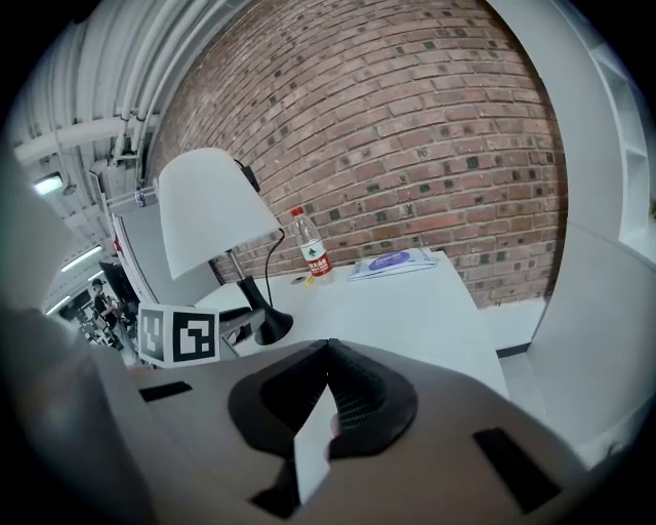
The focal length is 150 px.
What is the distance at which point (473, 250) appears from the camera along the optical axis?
450 mm

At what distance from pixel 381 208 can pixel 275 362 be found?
0.564 meters

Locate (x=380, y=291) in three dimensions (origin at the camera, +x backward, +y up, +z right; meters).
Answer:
(-0.324, -0.062, 0.114)

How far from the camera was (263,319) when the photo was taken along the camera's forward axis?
27.7cm

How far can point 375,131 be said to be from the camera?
0.413 metres

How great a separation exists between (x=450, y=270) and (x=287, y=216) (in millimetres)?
651

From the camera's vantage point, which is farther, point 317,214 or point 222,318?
point 317,214

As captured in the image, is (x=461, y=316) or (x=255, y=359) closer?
(x=255, y=359)

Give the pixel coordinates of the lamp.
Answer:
(210, 206)

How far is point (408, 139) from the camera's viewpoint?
389mm

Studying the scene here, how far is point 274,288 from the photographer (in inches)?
22.00

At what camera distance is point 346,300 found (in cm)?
34.0

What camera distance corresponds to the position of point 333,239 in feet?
2.148

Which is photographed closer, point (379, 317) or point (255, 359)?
point (255, 359)

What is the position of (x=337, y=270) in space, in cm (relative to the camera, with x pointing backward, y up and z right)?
(-50.4, -2.3, 3.0)

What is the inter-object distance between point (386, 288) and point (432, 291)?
0.094m

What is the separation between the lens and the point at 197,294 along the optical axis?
3.140ft

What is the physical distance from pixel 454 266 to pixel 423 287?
37.3 centimetres
